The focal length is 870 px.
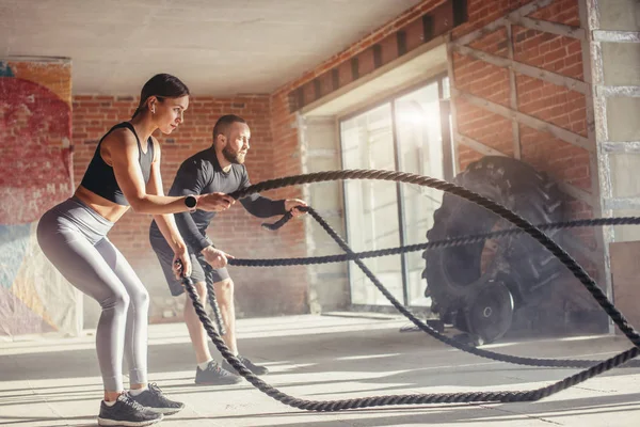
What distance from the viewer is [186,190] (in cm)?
460

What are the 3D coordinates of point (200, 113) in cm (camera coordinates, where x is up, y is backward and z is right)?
(135, -1174, -163)

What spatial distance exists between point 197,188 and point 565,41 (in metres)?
3.23

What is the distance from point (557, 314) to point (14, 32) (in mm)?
5699

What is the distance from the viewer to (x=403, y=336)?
7.00m

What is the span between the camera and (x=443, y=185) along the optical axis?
2809 millimetres

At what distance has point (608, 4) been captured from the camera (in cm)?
625

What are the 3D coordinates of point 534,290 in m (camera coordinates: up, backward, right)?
(-0.56, -6.33, 1.57)

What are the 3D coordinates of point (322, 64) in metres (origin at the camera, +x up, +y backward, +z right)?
(1.77, -10.34, 0.03)

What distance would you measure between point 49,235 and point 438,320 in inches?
157

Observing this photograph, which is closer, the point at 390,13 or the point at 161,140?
the point at 390,13

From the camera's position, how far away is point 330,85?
33.6 ft

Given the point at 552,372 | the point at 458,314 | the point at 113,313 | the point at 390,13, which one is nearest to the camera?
the point at 113,313

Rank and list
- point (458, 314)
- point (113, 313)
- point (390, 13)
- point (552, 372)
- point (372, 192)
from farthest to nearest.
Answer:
1. point (372, 192)
2. point (390, 13)
3. point (458, 314)
4. point (552, 372)
5. point (113, 313)

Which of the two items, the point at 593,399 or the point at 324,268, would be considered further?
the point at 324,268

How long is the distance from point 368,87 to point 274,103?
267 centimetres

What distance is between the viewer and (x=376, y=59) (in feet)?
29.9

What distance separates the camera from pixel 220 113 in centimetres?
1185

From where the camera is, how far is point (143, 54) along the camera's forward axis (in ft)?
31.2

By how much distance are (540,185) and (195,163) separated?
2.82m

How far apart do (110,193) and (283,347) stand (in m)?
3.62

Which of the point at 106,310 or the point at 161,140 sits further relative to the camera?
the point at 161,140

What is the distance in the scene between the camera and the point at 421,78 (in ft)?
30.2
